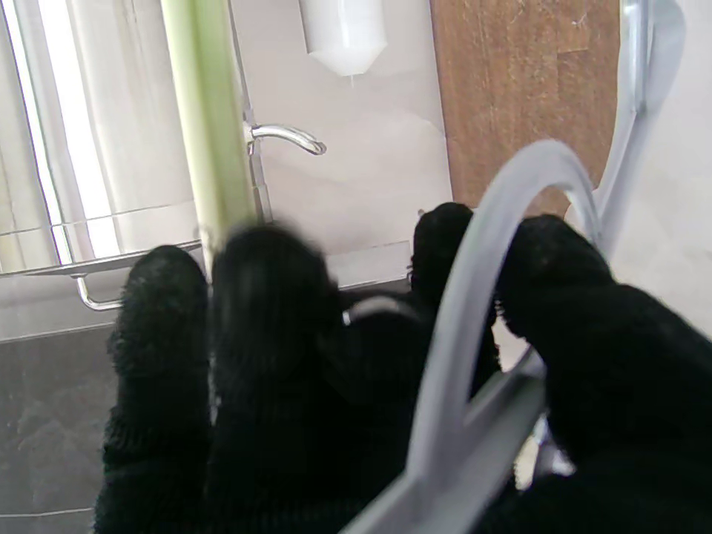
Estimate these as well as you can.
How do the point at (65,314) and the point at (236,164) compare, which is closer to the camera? The point at (236,164), by the look of it.
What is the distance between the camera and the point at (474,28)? Maybe 33.0 cm.
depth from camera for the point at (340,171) It's about 33.9 cm away.
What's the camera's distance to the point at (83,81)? The point at (83,81) sits about 33.6 cm away.
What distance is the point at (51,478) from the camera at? 38.0 cm.
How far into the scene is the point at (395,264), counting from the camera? That's 35.4 cm.
